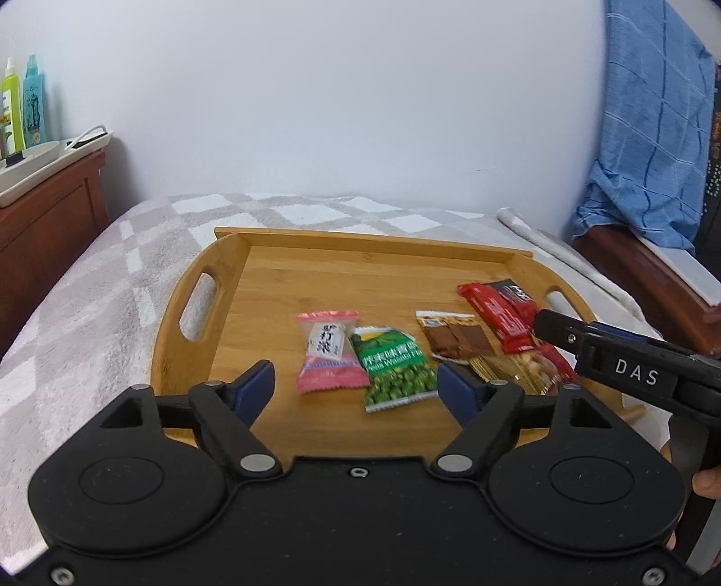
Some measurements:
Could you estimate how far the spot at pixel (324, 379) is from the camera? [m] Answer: ~0.21 metres
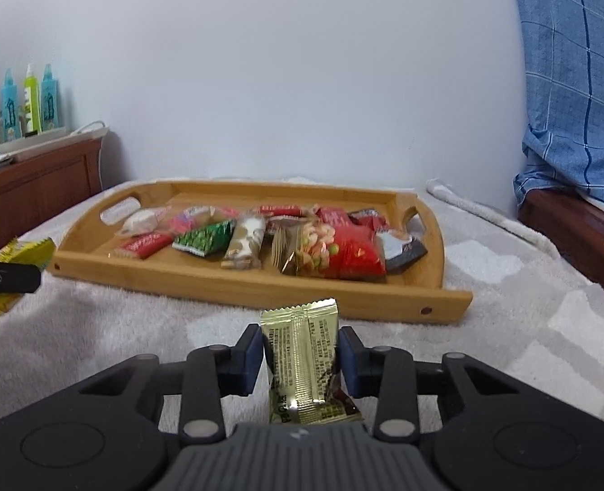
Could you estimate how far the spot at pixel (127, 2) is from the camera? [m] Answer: ~0.57 metres
